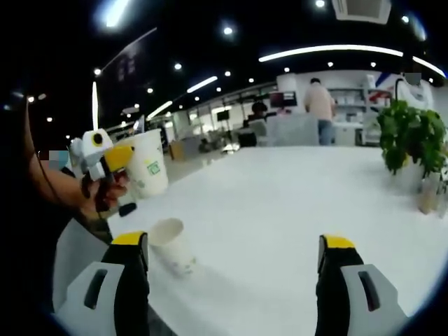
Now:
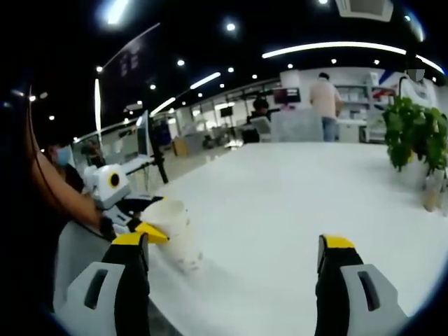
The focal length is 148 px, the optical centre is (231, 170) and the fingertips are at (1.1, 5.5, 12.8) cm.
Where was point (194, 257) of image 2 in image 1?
[188, 261]
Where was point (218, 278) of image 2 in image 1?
[214, 282]
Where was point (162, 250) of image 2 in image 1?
[157, 253]
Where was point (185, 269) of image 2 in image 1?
[180, 273]
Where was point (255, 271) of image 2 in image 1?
[249, 275]
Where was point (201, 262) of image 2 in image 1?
[195, 266]
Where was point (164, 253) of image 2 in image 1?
[159, 256]
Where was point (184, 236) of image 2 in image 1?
[179, 241]
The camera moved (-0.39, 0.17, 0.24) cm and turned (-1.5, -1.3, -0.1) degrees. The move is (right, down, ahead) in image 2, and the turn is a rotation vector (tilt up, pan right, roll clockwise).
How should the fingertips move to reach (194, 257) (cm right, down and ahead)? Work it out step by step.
Match in image 1: (188, 261)
Lens distortion: too large to triangulate
Estimated depth ≈ 21.3 cm
Right of the camera ≈ -6.3 cm
Down from the camera ≈ 14.7 cm
Offset = (right, down, depth) - fingertips = (-6.3, 14.7, 21.3) - (1.1, 5.5, 12.8) = (-7.4, 9.2, 8.5) cm
Between the fingers? no
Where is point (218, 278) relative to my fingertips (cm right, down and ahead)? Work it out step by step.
Match in image 1: (214, 282)
Lens distortion: too large to triangulate
Estimated depth ≈ 20.6 cm
Right of the camera ≈ -2.3 cm
Down from the camera ≈ 18.9 cm
Offset = (right, down, depth) - fingertips = (-2.3, 18.9, 20.6) - (1.1, 5.5, 12.8) = (-3.4, 13.4, 7.8) cm
Between the fingers? no
